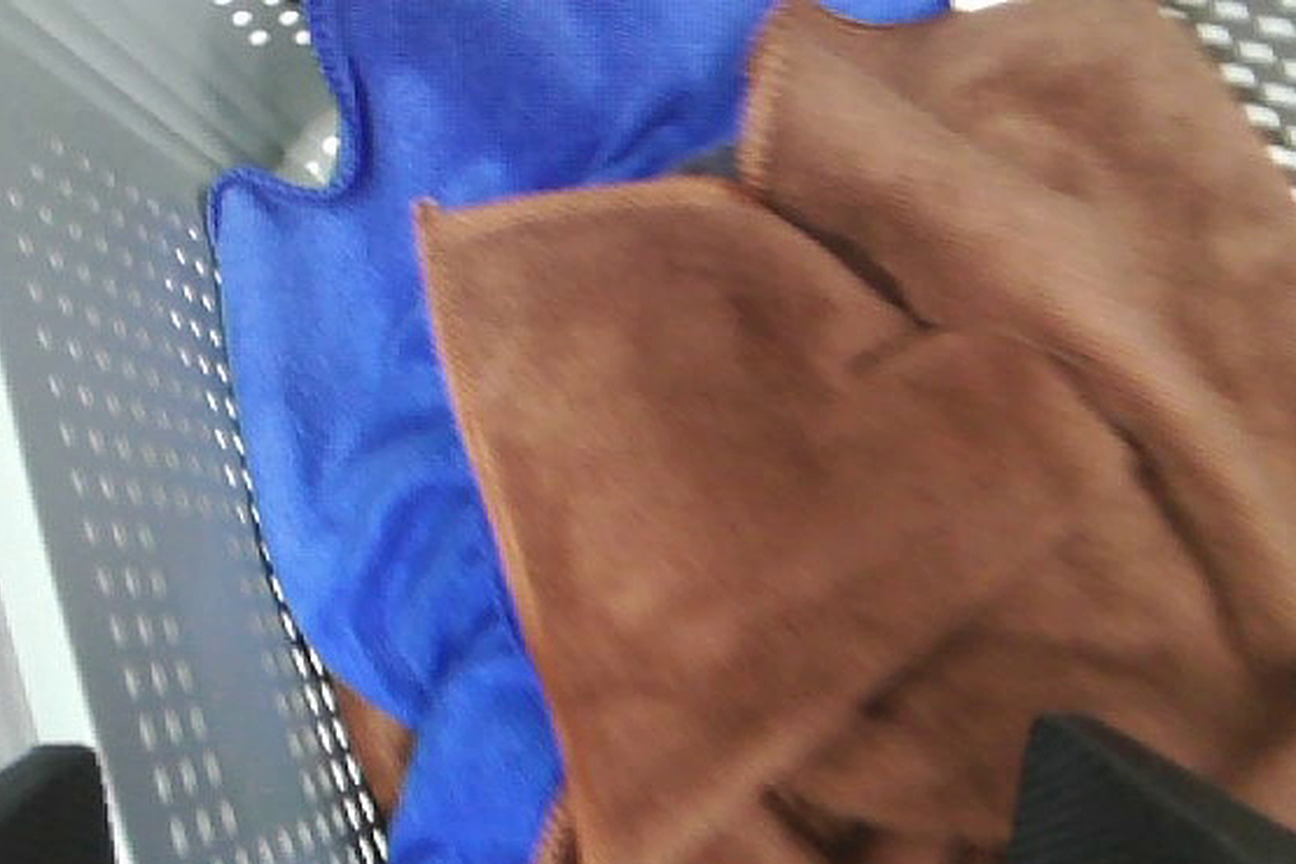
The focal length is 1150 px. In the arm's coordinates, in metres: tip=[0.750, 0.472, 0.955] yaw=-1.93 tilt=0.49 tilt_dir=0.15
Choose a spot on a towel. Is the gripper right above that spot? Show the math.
Towel: pixel (790, 584)
Going straight down, the gripper lands at: (690, 698)
Gap right in the picture ≈ 0.020 m
Gap up in the picture ≈ 0.024 m
Picture right, in the arm's axes = (cos(yaw), sin(yaw)) = (cos(-1.93), sin(-1.93)) = (-0.352, -0.936)
Picture up, in the arm's axes = (-sin(yaw), cos(yaw)) = (0.936, -0.352)
Move = gap right × picture right + gap up × picture up = 0.020 × (-0.352, -0.936) + 0.024 × (0.936, -0.352) = (0.015, -0.027) m
Goal = tip + move = (0.750, 0.472) + (0.015, -0.027) = (0.765, 0.445) m
Distance to move = √(0.015² + (-0.027)²) = 0.031 m
Lined up (within 0.02 m)? 0.031 ≥ 0.02, so no
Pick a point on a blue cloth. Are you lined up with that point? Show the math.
Blue cloth: pixel (393, 468)
Going straight down, the gripper lands at: (690, 698)
Gap right in the picture ≈ -0.081 m
Gap up in the picture ≈ 0.053 m
Picture right, in the arm's axes = (cos(yaw), sin(yaw)) = (cos(-1.93), sin(-1.93)) = (-0.352, -0.936)
Picture up, in the arm's axes = (-sin(yaw), cos(yaw)) = (0.936, -0.352)
Move = gap right × picture right + gap up × picture up = -0.081 × (-0.352, -0.936) + 0.053 × (0.936, -0.352) = (0.078, 0.057) m
Goal = tip + move = (0.750, 0.472) + (0.078, 0.057) = (0.828, 0.529) m
Distance to move = √(0.078² + 0.057²) = 0.097 m
Lined up (within 0.02 m)? 0.097 ≥ 0.02, so no
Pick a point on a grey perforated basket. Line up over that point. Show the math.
Grey perforated basket: pixel (115, 468)
Going straight down, the gripper lands at: (690, 698)
Gap right in the picture ≈ -0.121 m
Gap up in the picture ≈ 0.047 m
Picture right, in the arm's axes = (cos(yaw), sin(yaw)) = (cos(-1.93), sin(-1.93)) = (-0.352, -0.936)
Picture up, in the arm's axes = (-sin(yaw), cos(yaw)) = (0.936, -0.352)
Move = gap right × picture right + gap up × picture up = -0.121 × (-0.352, -0.936) + 0.047 × (0.936, -0.352) = (0.087, 0.097) m
Goal = tip + move = (0.750, 0.472) + (0.087, 0.097) = (0.837, 0.569) m
Distance to move = √(0.087² + 0.097²) = 0.130 m
Lined up before the move (within 0.02 m)? 0.130 ≥ 0.02, so no
